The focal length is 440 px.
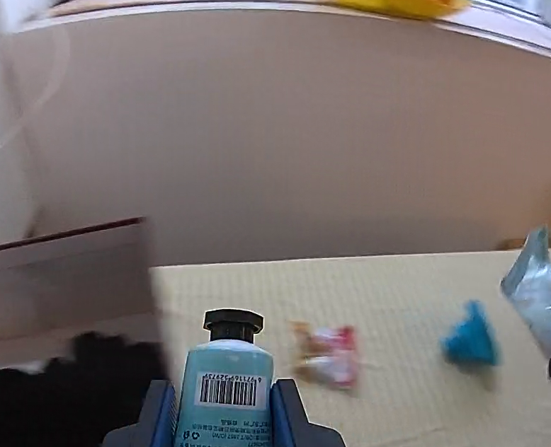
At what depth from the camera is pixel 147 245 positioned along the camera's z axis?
0.307 m

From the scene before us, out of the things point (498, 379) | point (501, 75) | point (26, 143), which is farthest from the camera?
point (501, 75)

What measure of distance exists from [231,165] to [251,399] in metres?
0.605

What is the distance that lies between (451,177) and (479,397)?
528 millimetres

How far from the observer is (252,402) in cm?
10.7

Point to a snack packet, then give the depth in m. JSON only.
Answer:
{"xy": [327, 358], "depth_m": 0.332}

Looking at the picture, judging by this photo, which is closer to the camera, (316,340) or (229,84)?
(316,340)

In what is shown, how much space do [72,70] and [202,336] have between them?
440mm

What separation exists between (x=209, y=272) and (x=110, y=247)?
13.2 centimetres

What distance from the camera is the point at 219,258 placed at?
0.798m

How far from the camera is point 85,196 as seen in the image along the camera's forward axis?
675 mm

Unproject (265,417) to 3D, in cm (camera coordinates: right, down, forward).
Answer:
(-0.2, 5.0, 10.5)

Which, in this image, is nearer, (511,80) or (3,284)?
(3,284)

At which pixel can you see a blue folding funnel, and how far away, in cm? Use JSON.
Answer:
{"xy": [469, 344], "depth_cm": 33.3}

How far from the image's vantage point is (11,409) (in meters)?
0.230

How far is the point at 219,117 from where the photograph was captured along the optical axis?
2.100 ft

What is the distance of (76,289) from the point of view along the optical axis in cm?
31.0

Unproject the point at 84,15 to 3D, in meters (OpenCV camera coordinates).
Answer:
(-0.263, -0.312, 0.541)

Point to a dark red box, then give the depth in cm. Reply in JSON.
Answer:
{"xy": [33, 270], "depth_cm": 28.5}

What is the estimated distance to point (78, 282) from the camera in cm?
30.6
